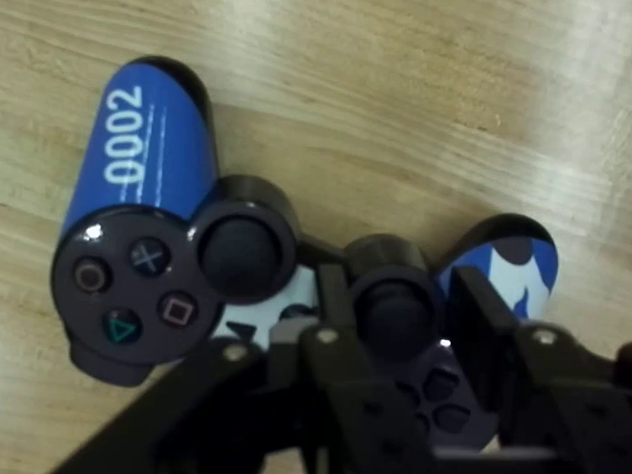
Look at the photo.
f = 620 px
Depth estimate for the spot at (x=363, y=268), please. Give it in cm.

17.2 cm

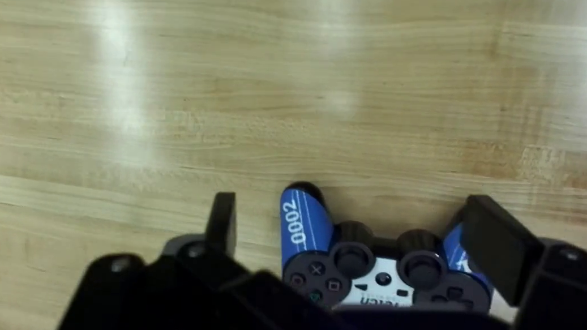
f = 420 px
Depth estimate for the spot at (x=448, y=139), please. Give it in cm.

30.1 cm

